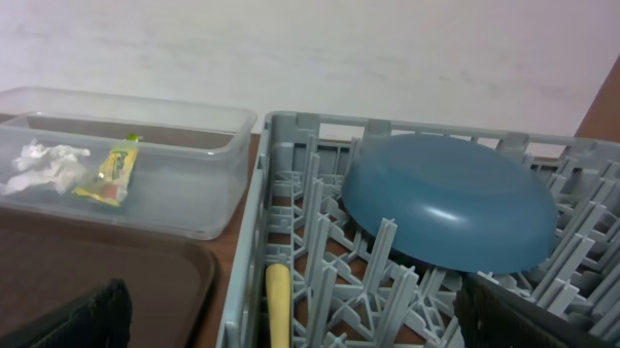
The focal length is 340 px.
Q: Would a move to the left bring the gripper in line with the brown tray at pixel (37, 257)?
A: Yes.
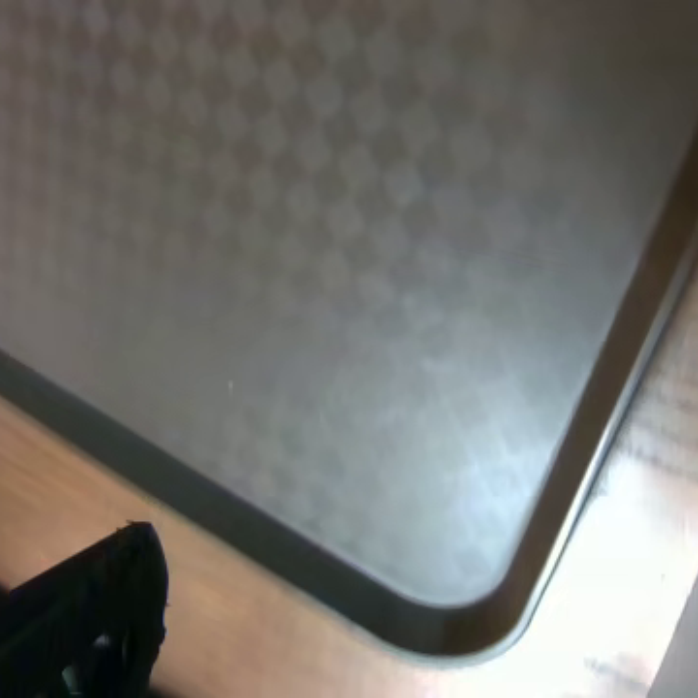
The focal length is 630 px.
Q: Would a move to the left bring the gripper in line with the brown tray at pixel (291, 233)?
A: Yes.
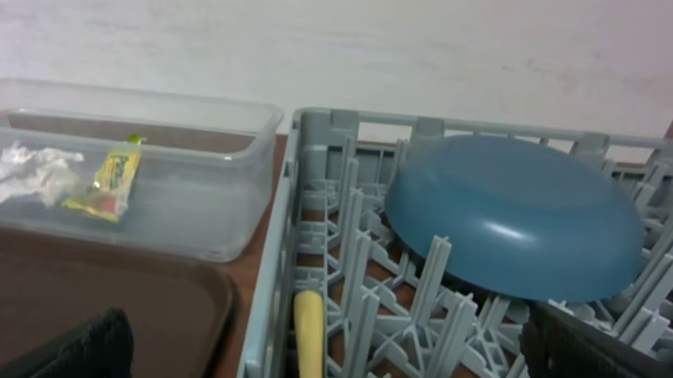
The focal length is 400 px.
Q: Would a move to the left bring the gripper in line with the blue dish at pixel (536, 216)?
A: No.
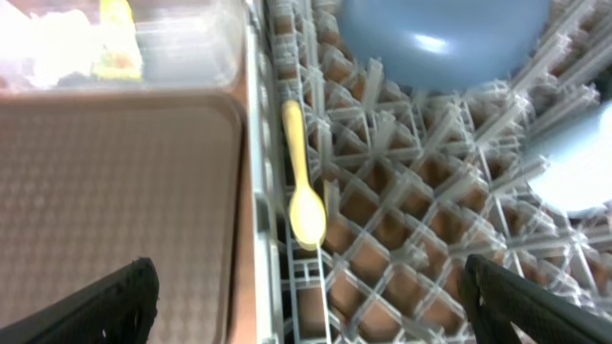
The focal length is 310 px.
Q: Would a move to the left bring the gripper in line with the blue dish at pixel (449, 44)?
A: No.
